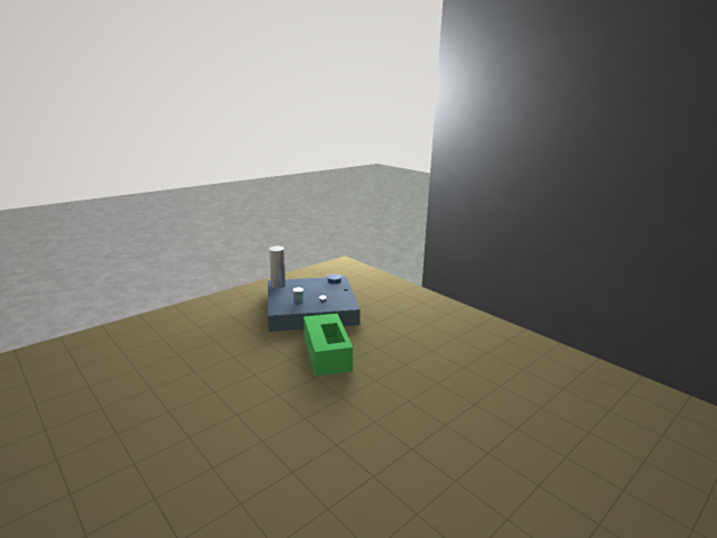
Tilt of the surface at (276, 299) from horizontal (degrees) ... 0
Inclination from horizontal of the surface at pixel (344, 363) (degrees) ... 90
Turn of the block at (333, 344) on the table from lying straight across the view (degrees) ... 76
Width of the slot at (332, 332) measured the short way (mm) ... 22
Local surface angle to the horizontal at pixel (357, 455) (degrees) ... 0
